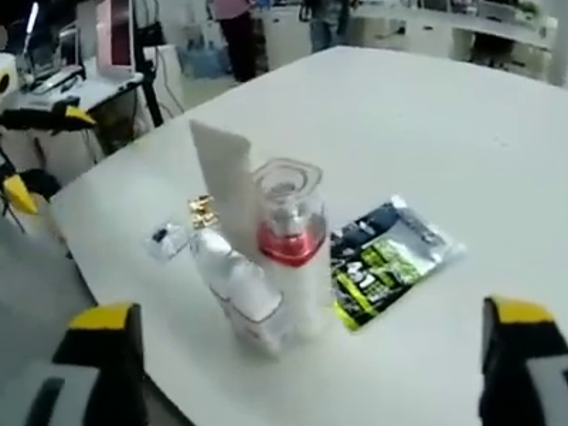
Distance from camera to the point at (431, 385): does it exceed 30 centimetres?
Nope.
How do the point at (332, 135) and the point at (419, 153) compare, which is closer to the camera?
The point at (419, 153).
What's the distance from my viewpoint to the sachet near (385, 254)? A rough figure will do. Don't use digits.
Thirty centimetres.
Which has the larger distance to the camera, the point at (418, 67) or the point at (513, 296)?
The point at (418, 67).
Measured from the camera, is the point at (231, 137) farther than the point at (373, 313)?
Nope.
